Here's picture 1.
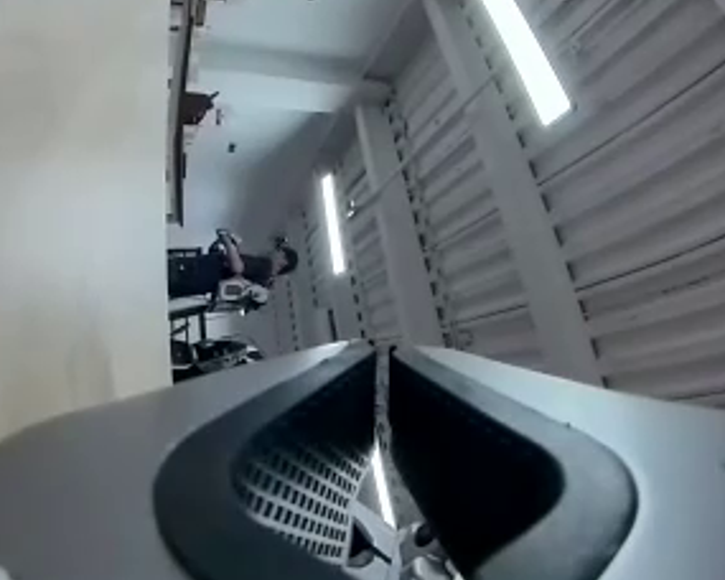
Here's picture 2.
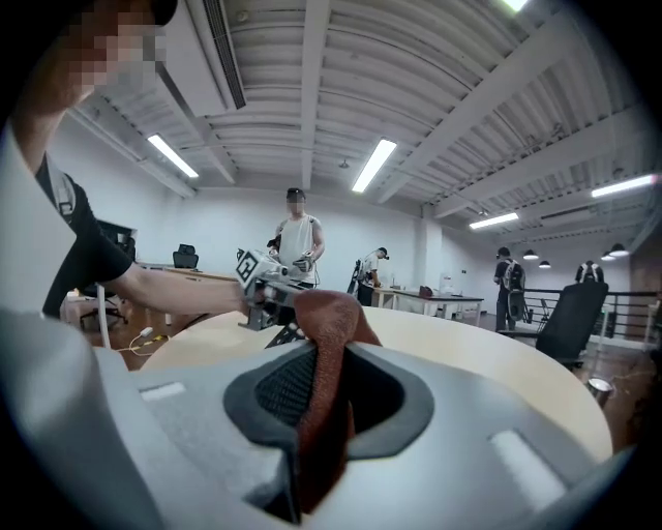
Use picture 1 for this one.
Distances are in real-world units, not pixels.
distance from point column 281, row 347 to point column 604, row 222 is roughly 4.46m
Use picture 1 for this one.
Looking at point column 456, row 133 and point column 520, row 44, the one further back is point column 456, row 133.
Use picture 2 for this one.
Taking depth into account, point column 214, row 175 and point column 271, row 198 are 1.72m apart.
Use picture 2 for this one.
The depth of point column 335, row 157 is 2.56m.
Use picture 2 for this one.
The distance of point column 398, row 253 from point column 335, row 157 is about 2.57m.
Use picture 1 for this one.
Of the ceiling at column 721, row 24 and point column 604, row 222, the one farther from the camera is point column 604, row 222.
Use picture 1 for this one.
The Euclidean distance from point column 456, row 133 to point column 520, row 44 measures 1.48m.
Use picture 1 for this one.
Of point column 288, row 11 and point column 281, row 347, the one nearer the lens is point column 288, row 11.
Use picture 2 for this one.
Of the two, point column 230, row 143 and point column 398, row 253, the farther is point column 398, row 253.
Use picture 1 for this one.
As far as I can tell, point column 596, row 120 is 1.96m from the camera.
